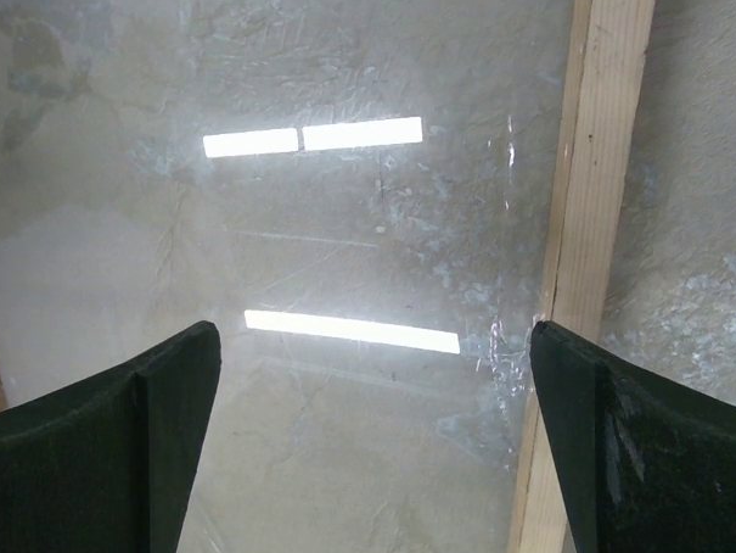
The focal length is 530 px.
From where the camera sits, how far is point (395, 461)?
0.23 metres

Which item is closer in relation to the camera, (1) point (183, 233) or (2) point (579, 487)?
(2) point (579, 487)

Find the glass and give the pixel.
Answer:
(281, 222)

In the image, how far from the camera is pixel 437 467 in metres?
0.22

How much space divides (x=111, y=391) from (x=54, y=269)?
0.20 meters

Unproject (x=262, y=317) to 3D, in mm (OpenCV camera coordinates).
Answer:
(-45, 17, 227)

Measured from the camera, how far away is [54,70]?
8.89 inches

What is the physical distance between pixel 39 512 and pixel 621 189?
6.37 inches

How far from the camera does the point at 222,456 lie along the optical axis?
0.866 feet

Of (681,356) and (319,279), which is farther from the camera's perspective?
(319,279)

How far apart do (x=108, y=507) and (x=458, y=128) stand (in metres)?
0.14

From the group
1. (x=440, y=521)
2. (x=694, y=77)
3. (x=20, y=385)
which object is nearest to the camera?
(x=694, y=77)

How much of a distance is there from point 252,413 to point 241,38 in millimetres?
160

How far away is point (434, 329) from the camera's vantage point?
0.20 meters

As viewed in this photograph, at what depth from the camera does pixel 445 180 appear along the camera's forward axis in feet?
0.59

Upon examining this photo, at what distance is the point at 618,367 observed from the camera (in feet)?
0.34

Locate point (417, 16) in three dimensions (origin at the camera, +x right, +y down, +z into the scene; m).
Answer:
(0.016, -0.082, 0.166)

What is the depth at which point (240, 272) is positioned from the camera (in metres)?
0.22
